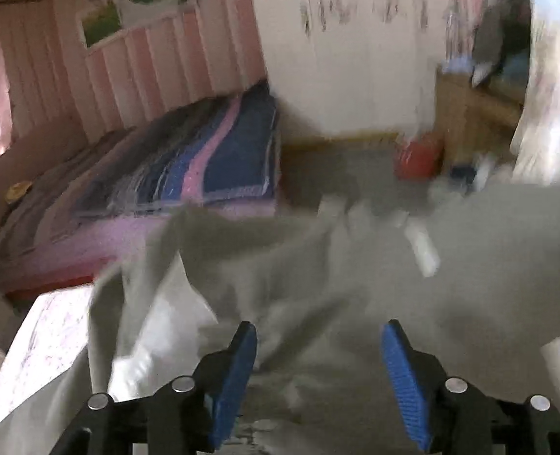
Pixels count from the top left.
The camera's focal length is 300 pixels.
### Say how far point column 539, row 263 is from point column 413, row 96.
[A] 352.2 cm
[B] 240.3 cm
[B]

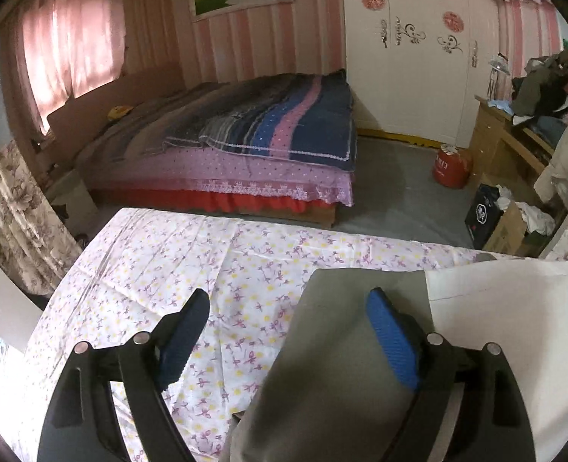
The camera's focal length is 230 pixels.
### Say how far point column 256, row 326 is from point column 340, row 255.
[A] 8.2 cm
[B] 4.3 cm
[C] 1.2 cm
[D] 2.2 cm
[A]

